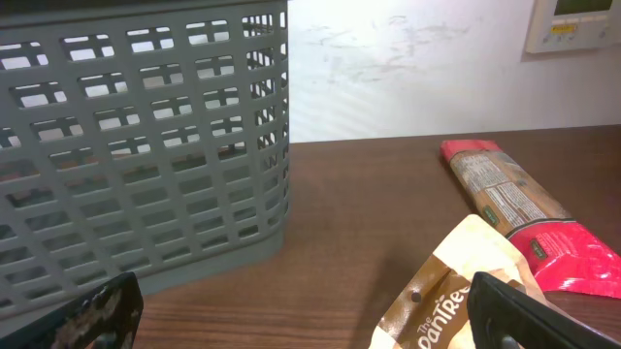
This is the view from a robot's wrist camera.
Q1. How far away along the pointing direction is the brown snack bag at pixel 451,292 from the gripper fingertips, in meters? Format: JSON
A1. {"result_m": 0.093}

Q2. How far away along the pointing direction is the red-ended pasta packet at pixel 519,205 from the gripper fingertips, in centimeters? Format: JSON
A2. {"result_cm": 22.6}

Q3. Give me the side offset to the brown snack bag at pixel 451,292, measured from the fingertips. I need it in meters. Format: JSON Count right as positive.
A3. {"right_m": 0.100}

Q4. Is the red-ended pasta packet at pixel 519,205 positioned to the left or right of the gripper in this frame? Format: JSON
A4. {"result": "right"}

